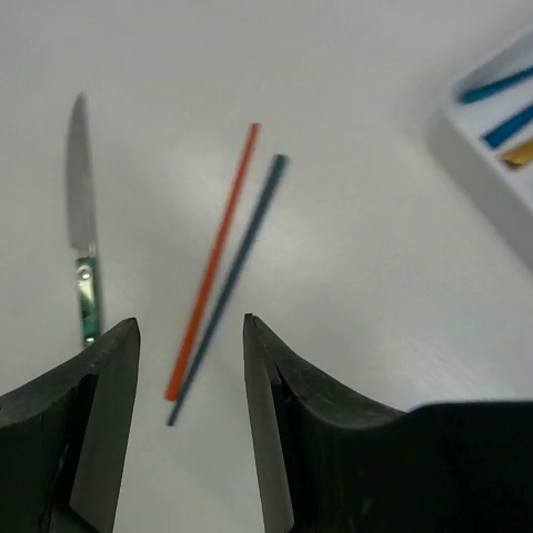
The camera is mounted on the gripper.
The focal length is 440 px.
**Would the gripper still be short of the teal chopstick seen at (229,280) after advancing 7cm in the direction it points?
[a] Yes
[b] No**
a

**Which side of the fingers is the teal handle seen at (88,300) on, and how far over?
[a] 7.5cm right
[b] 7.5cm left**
b

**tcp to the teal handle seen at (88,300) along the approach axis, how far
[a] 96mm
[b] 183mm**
a

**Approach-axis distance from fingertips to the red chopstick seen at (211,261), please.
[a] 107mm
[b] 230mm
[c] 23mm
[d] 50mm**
a

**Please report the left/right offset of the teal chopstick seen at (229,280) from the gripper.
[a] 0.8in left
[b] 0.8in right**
b

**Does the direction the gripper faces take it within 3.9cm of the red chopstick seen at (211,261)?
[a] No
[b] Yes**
a

